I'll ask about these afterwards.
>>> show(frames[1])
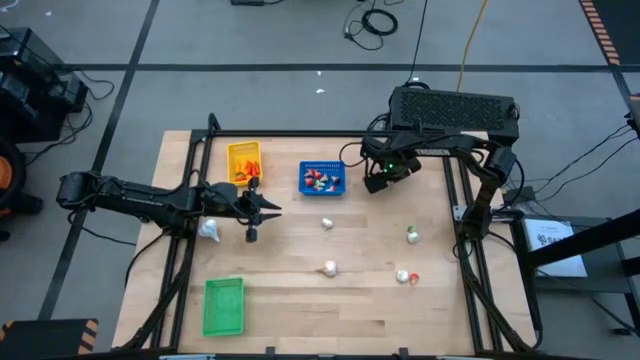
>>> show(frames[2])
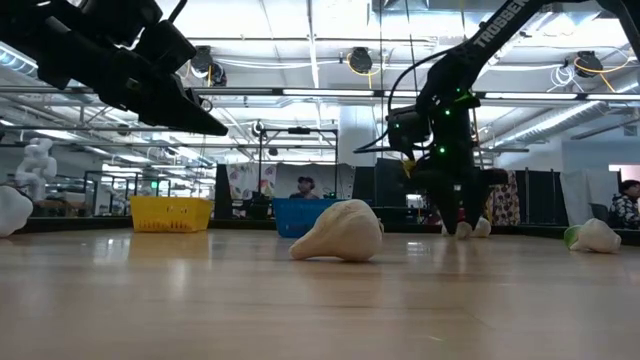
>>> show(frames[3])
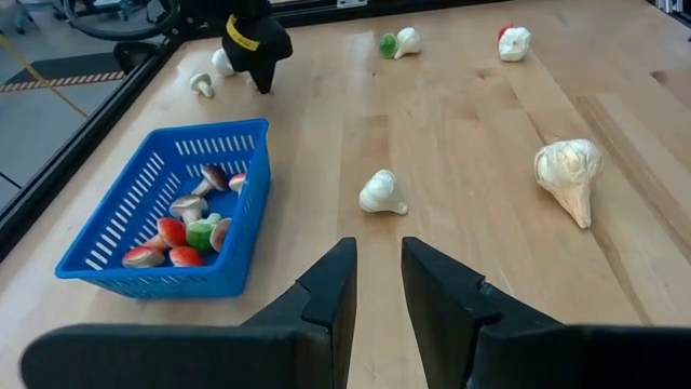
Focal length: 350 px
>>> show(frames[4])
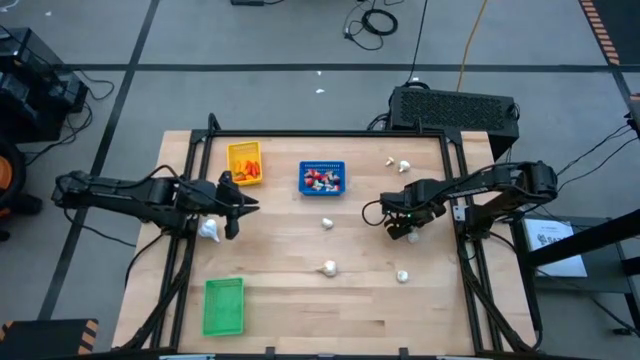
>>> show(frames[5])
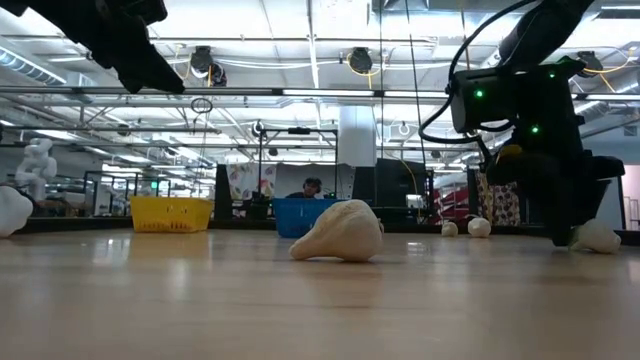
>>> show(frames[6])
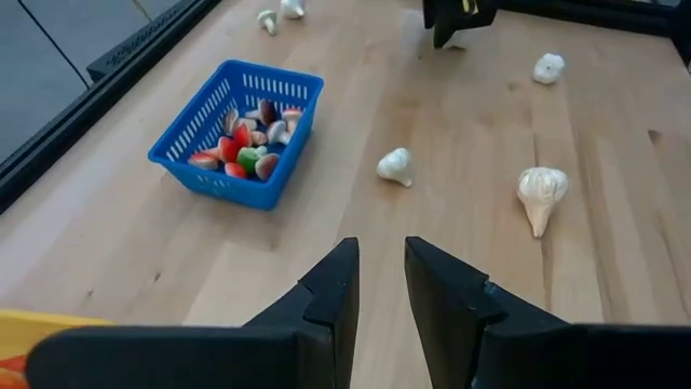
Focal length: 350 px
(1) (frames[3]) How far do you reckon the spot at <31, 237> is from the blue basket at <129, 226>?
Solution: roughly 134 millimeters
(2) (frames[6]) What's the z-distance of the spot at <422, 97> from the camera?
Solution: 445 millimeters, roughly.
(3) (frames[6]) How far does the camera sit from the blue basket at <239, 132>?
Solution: Around 359 millimeters.
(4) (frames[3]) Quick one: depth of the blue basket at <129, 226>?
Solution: 271 millimeters or so.
